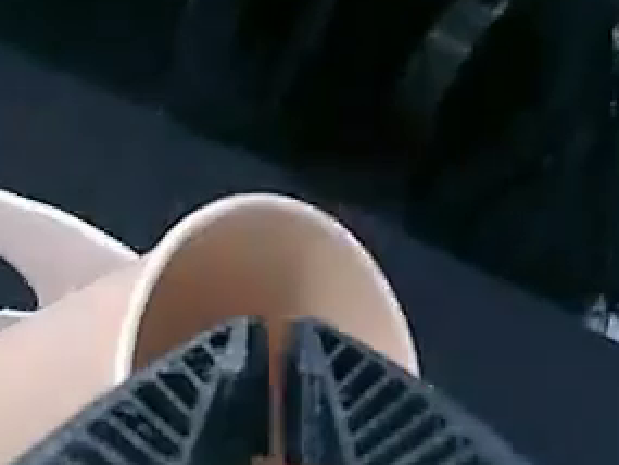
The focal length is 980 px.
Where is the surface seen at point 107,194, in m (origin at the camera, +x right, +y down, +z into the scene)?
(-0.083, -0.016, 0.409)

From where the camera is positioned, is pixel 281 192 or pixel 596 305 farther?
pixel 596 305

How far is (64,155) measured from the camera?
16.20 inches

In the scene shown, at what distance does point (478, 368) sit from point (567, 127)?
1.517 feet

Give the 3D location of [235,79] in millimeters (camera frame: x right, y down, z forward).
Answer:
(-52, -108, 690)

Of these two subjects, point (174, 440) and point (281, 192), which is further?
point (281, 192)

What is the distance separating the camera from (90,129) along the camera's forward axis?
42.0 cm

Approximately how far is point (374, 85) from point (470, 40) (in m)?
0.104

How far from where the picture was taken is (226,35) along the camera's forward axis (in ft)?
2.094

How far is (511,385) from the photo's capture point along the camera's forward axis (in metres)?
0.417

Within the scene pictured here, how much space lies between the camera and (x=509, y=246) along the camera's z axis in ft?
2.956

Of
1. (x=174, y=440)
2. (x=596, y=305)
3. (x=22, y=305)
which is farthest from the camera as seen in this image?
(x=596, y=305)

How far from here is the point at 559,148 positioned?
0.839m

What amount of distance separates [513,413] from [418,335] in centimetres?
5.0

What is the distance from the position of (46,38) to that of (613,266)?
529 millimetres

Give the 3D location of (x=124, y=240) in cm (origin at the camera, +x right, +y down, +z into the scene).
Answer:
(-7.4, 0.3, 40.1)

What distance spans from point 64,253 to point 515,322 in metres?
0.244

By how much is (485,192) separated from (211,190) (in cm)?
50.9

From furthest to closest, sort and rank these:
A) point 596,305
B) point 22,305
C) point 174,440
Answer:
point 596,305 > point 22,305 > point 174,440

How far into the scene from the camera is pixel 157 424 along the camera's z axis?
0.106 metres

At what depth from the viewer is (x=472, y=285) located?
435 millimetres

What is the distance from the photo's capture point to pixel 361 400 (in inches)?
4.42
